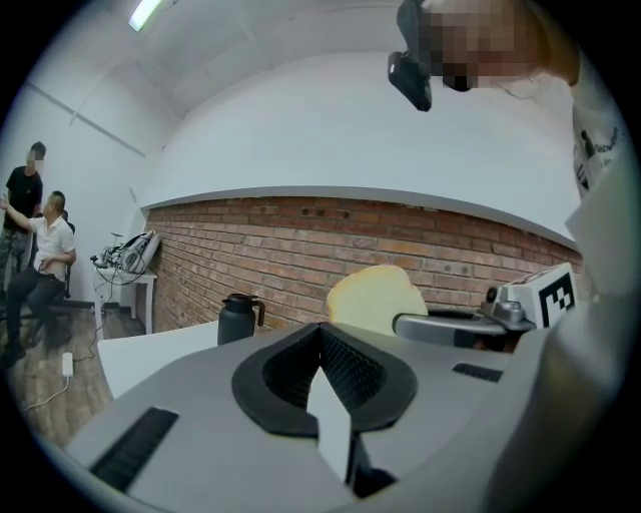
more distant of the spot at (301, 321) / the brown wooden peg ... Not visible.
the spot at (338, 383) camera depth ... 8.2 centimeters.
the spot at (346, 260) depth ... 61.1 centimeters.
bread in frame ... Yes.
